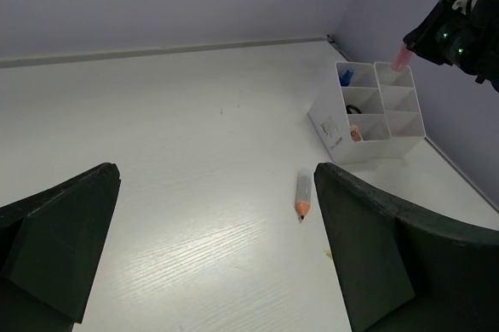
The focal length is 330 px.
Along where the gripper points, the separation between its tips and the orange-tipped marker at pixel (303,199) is 182 millimetres.
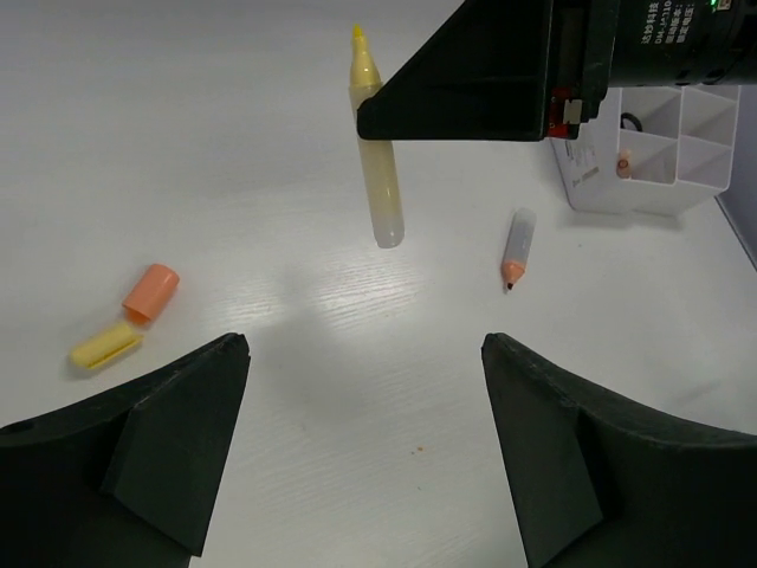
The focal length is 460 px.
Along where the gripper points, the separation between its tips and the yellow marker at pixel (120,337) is 89 millimetres.
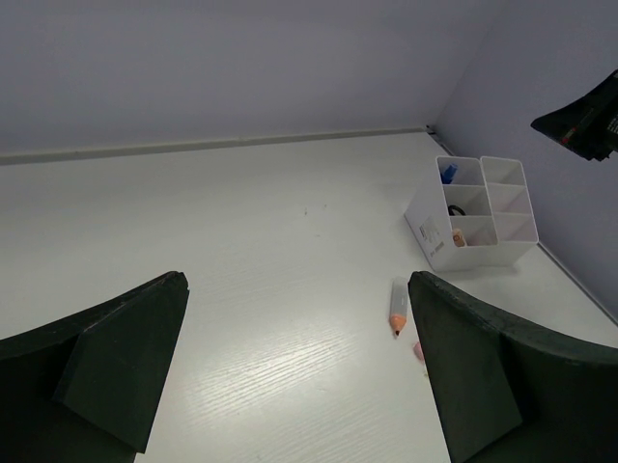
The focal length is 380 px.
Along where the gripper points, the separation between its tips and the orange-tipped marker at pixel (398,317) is 171 millimetres.
